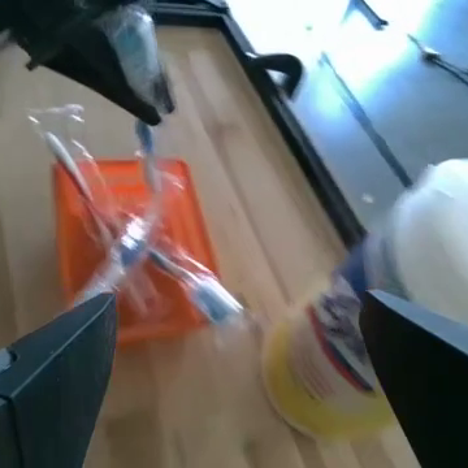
TCP lateral offset to the orange tray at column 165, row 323: Left 4.0 cm
gripper advance to level with the orange tray: 15.7 cm
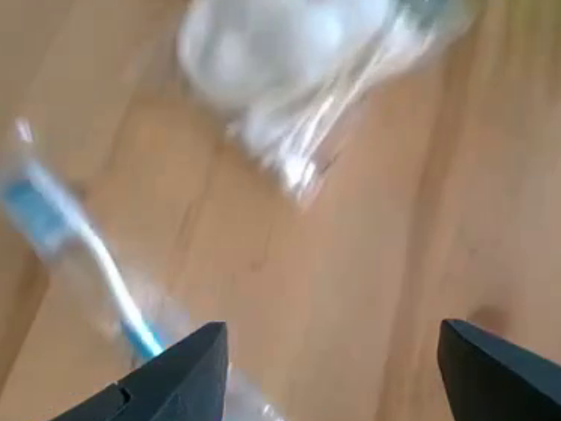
TCP lateral offset to the toothbrush: Left 9.9 cm
gripper advance to level with the toothbrush: 6.9 cm
